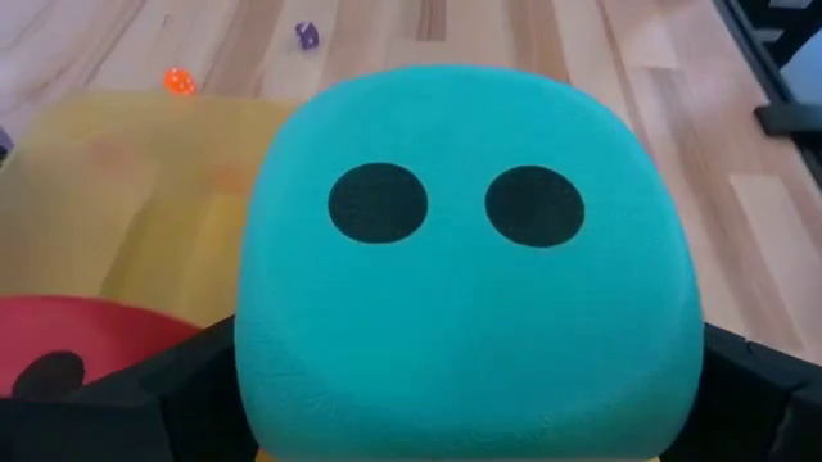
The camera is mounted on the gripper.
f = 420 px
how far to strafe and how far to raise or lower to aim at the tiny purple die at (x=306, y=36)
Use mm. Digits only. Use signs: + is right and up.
(-90, 89)
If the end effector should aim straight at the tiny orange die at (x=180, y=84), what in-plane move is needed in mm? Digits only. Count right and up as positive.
(-166, 56)
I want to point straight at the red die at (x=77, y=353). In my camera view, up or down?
down
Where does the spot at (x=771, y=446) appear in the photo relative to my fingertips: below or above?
below
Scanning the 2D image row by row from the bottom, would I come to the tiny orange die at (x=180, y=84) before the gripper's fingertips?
no
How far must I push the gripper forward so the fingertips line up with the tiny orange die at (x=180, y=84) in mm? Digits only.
196
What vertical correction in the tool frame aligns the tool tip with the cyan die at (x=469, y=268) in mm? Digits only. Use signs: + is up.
25
